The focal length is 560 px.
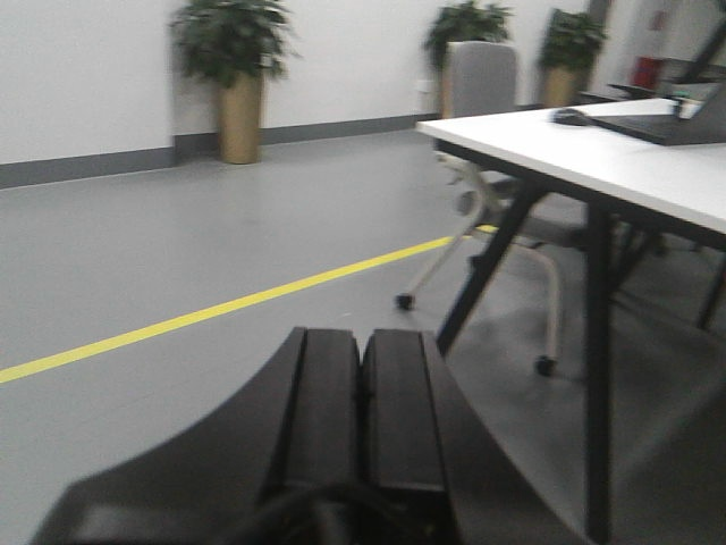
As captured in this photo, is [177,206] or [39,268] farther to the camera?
[177,206]

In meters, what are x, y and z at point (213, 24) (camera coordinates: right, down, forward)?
(-0.672, -1.093, 2.760)

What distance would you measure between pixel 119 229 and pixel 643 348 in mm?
2003

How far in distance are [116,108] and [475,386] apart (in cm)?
224.6

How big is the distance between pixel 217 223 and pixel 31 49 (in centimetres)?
114.0

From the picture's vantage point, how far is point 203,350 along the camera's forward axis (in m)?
1.601

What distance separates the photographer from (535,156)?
109.0cm

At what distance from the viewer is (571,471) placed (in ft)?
4.325

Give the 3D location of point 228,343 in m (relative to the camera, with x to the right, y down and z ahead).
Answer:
(-0.358, 0.280, 1.640)

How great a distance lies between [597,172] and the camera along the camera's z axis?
1010 millimetres

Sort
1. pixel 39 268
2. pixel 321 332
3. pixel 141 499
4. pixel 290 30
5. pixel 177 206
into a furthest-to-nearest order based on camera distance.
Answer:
1. pixel 290 30
2. pixel 177 206
3. pixel 39 268
4. pixel 321 332
5. pixel 141 499

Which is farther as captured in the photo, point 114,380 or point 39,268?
point 39,268

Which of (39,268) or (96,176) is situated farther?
(96,176)

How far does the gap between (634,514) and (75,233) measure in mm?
2088

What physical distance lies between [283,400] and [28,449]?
1393 millimetres

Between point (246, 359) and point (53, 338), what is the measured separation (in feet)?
1.794

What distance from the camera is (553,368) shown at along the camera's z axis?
1.665 m

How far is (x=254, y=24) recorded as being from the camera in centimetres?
285.5

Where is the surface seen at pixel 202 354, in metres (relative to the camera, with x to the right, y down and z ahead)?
(-0.418, 0.301, 1.579)

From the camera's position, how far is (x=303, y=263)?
7.056 feet

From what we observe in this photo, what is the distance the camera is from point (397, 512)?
0.068 meters

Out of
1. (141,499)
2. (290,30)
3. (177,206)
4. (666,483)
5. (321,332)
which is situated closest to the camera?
(141,499)

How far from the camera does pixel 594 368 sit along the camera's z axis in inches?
43.93
